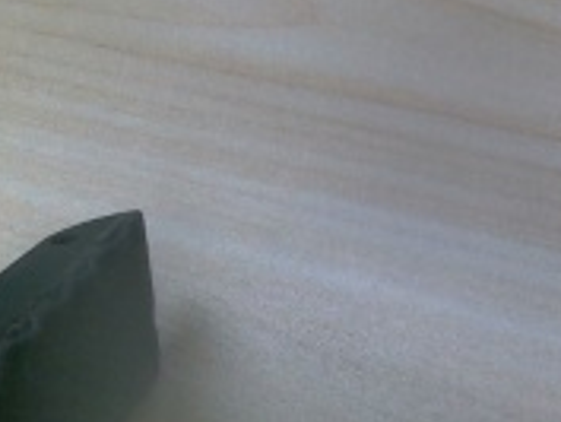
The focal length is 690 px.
(1) Distance between the surface at x=432, y=375 and the surface at x=315, y=68 please
A) 1.5 inches
B) 3.6 inches
C) 2.3 inches
D) 5.6 inches
Solution: C) 2.3 inches
(2) In terms of depth, which comes first from the camera: the surface at x=445, y=245 or the surface at x=52, y=395?
A) the surface at x=52, y=395
B) the surface at x=445, y=245
Solution: A) the surface at x=52, y=395
(3) Tell me if the surface at x=454, y=226 is farther away than the surface at x=131, y=303.
A) Yes
B) No
Solution: A) Yes
